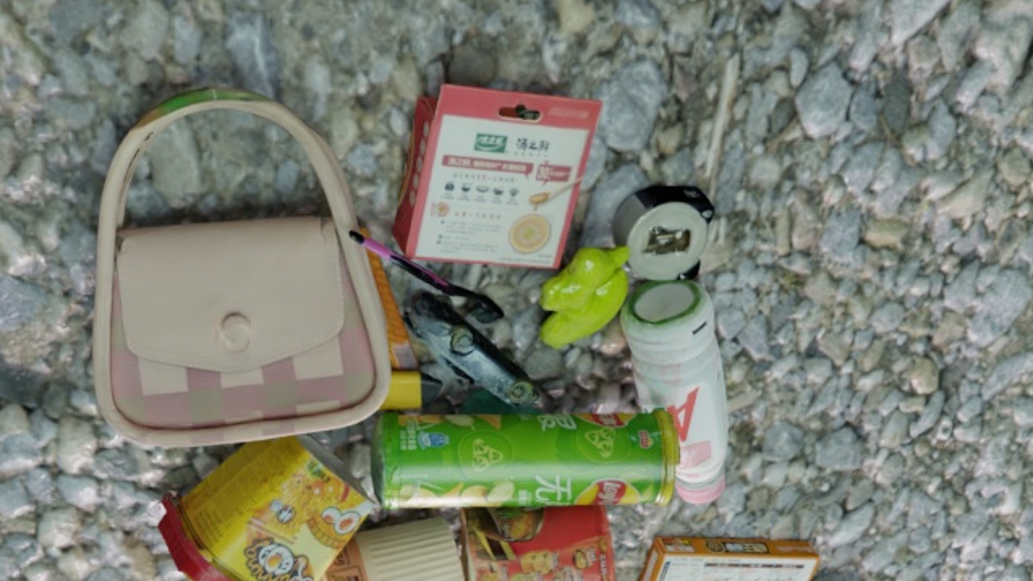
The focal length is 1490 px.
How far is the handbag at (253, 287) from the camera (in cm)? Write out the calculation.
Edges: (233, 89), (233, 443)
Physical size across the view ≈ 23.0 cm
Apparent size = 443 − 89 = 354 px
Depth = focal length × physical size / apparent size = 1490 × 23.0 / 354 = 96.8 cm
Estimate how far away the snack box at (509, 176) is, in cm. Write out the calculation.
Edges: (404, 169), (580, 190)
Physical size across the view ≈ 11.9 cm
Apparent size = √((580 − 404)² + (190 − 169)²) = 177 px
Depth = focal length × physical size / apparent size = 1490 × 11.9 / 177 = 100.2 cm
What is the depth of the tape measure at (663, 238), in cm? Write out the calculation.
Edges: (611, 232), (710, 232)
Physical size across the view ≈ 7.1 cm
Apparent size = 710 − 611 = 99 px
Depth = focal length × physical size / apparent size = 1490 × 7.1 / 99 = 106.9 cm
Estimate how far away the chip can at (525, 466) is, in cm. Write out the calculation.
Edges: (370, 462), (679, 456)
Physical size across the view ≈ 22.6 cm
Apparent size = √((679 − 370)² + (462 − 456)²) = 309 px
Depth = focal length × physical size / apparent size = 1490 × 22.6 / 309 = 109.0 cm
